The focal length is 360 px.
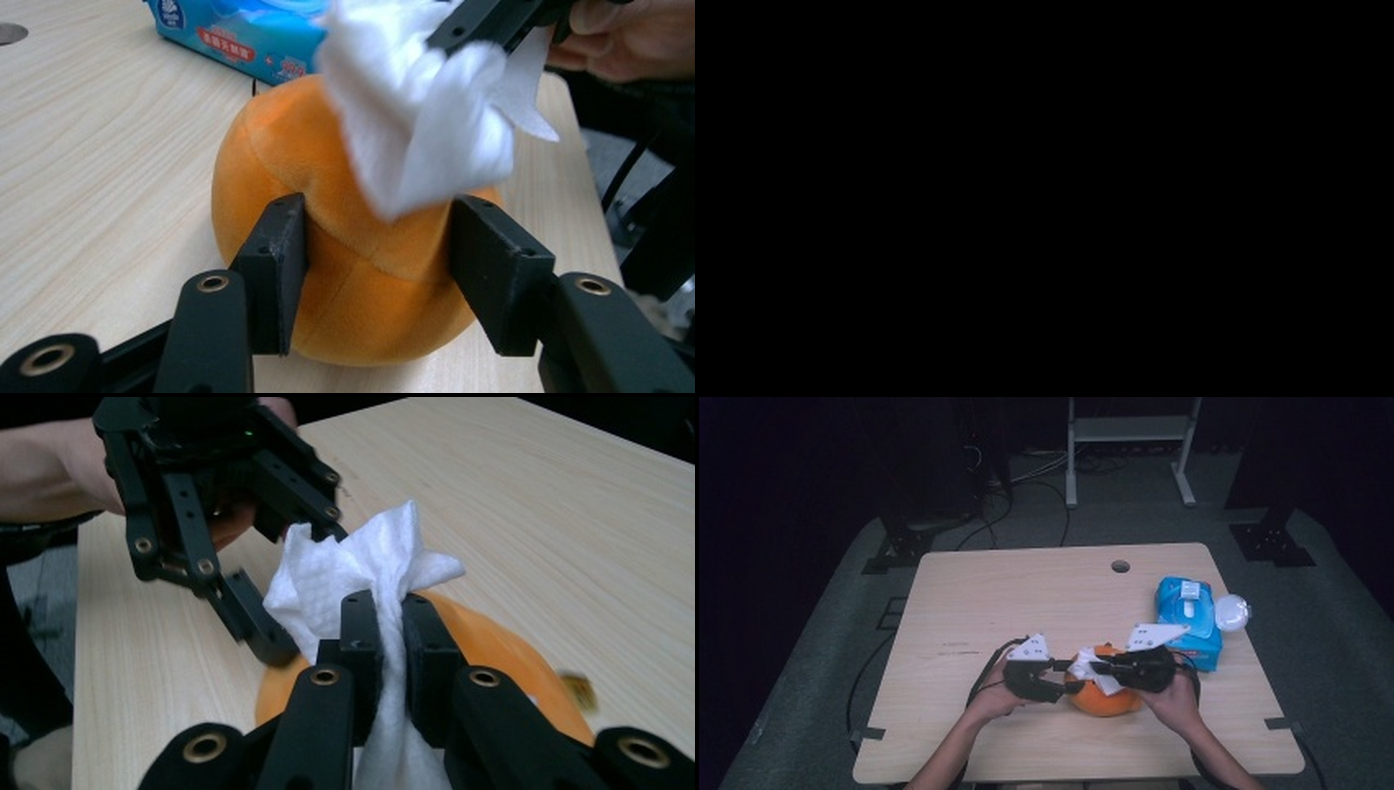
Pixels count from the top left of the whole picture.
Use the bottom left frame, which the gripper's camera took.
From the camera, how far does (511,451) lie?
42.1 centimetres

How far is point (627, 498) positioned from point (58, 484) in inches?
18.50

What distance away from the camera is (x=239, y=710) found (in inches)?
8.62

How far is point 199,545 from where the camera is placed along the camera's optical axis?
13.7 centimetres

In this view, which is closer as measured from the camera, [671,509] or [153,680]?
[153,680]

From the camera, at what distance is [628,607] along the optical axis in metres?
0.254

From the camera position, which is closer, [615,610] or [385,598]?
[385,598]

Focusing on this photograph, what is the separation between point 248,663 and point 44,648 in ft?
4.178

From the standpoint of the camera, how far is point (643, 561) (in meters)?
0.284

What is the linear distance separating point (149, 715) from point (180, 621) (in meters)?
0.074

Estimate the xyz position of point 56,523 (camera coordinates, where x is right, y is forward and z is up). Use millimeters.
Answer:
(-209, 255, 50)

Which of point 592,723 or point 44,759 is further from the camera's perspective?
point 44,759

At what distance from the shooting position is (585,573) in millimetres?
280

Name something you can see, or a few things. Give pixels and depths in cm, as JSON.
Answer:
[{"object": "wipe", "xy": [353, 581], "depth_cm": 10.5}]

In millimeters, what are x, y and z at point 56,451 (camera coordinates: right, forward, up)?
(-168, 205, 82)

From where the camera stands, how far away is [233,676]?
0.236 m

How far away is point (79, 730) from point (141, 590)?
0.387 ft

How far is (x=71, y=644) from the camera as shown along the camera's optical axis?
3.722 ft
